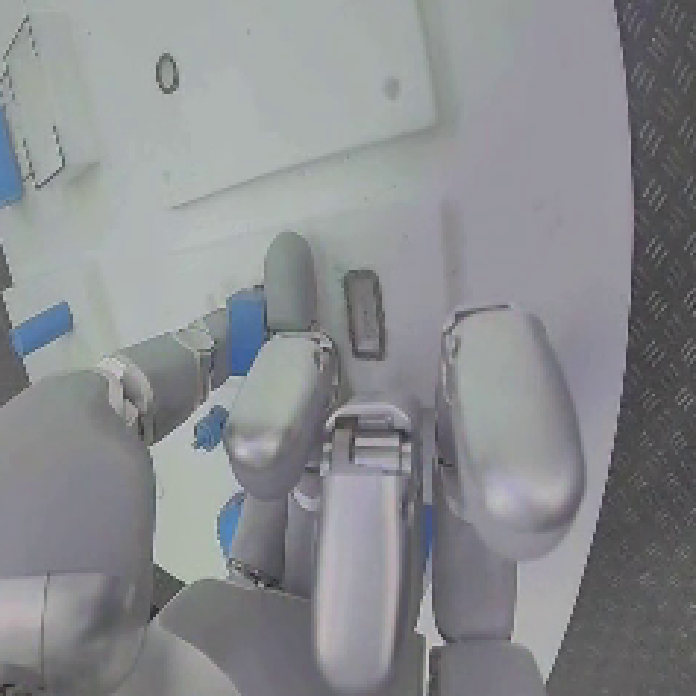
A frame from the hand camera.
Find the distance between the surface at (212,459) and the surface at (212,239). Give it in centimetres. Answer: 9.8cm
How much farther from the camera is the surface at (80,315) than the surface at (535,277) in centimetres? Answer: 8.4cm
Depth check: is the surface at (474,180) in front of the surface at (212,459) from the camera's point of view? Write 1 for yes and 0 for no. Answer: 1
Compare the depth of the surface at (77,251) and the surface at (212,239). Which is farther? Answer: the surface at (77,251)
